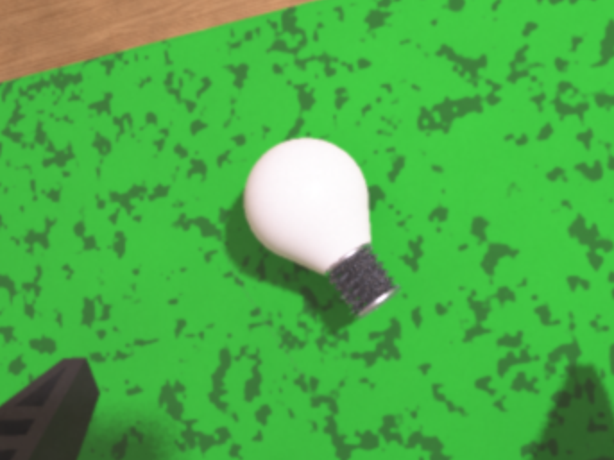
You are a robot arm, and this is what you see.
What's the camera's distance to the bulb at (319, 219)? 0.14 metres
how far is the bulb at (319, 219) from the surface at (235, 423) in real life 0.06 metres
Work out how far the surface at (265, 435) is from the camera's viewpoint. 0.17 metres
How far into the scene is the surface at (591, 253), counting from the camera? 0.14 metres
depth of the surface at (303, 145) 0.14 metres
Estimate the camera's range to the surface at (18, 276). 0.19 metres
How far back from the lens is the surface at (396, 187)? 0.15 metres
